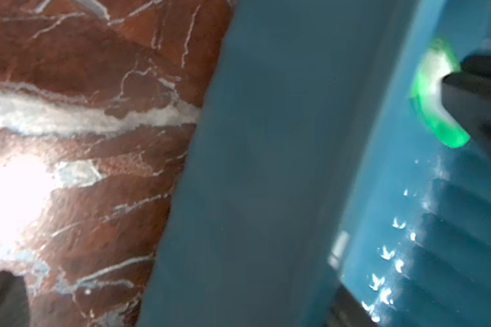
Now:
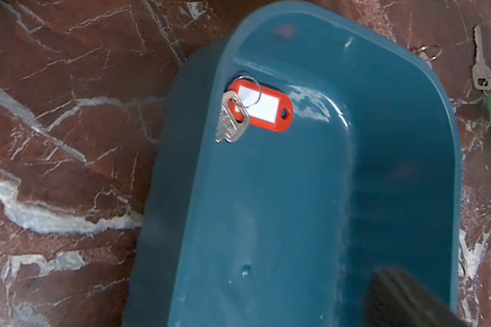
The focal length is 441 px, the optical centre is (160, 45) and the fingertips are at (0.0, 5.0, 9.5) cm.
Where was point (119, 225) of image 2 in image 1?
[158, 122]
